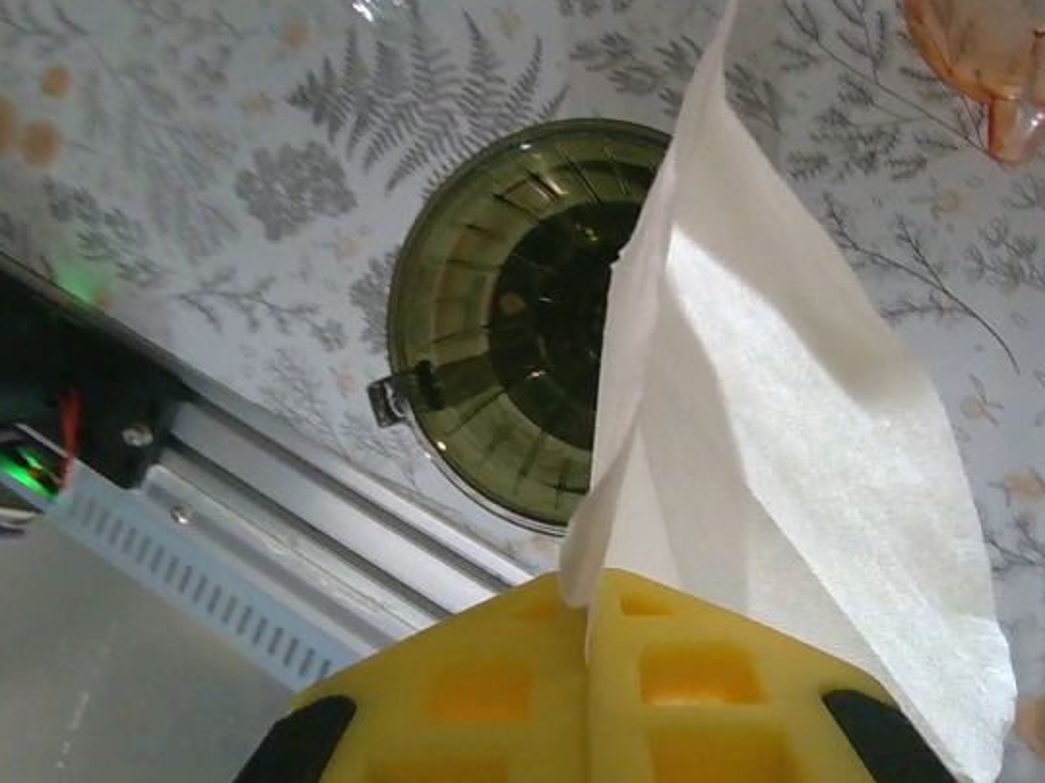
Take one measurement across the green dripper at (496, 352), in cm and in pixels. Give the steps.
Real size ≈ 9.8 cm
Opposite edges: (464, 491), (550, 123)
Size in the image = √((550 − 464)² + (491 − 123)²) = 378 px
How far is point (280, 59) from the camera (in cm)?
41.2
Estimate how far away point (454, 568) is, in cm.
38.4
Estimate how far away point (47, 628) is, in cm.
45.7
